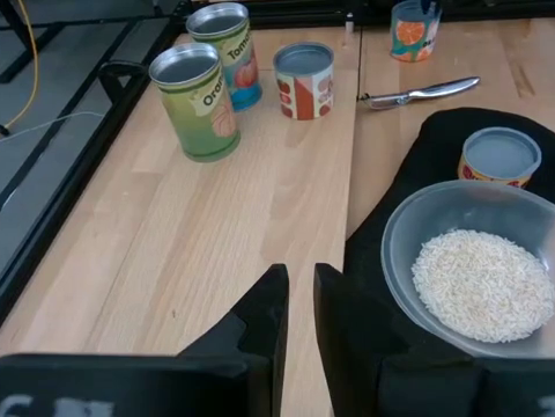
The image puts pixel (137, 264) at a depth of 33.8 cm.
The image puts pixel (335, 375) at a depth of 8.2 cm.
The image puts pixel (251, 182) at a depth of 38.1 cm.
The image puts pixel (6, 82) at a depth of 257.1 cm.
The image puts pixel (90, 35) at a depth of 285.8 cm.
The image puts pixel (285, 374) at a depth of 26.4 cm.
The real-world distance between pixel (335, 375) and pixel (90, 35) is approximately 343.5 cm.
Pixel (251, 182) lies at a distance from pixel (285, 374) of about 18.9 cm.
